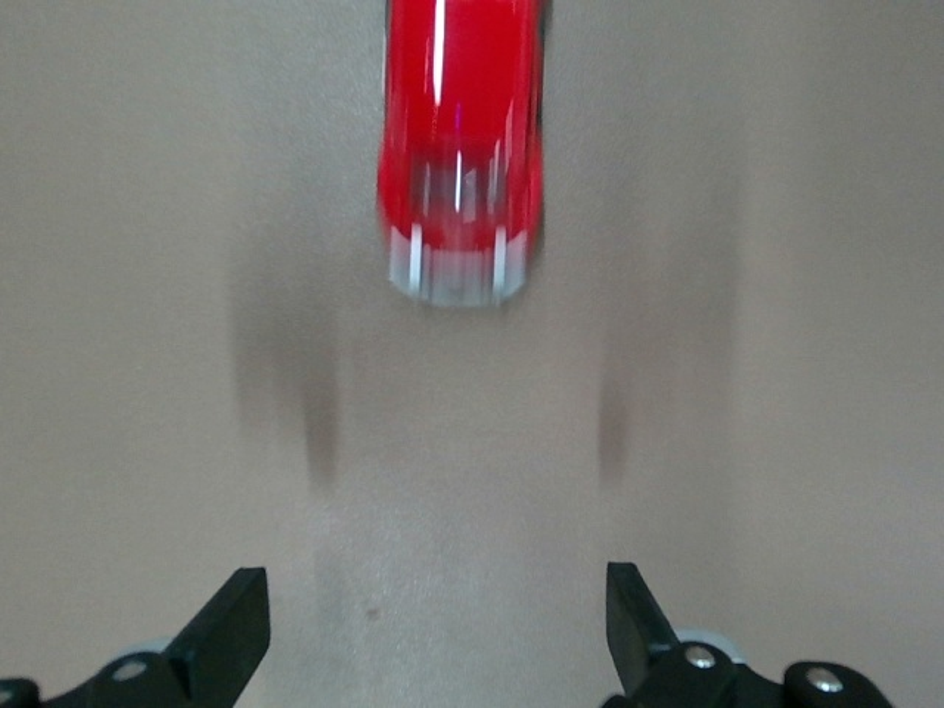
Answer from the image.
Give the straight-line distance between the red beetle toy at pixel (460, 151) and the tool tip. 11.8 cm from the fingertips.
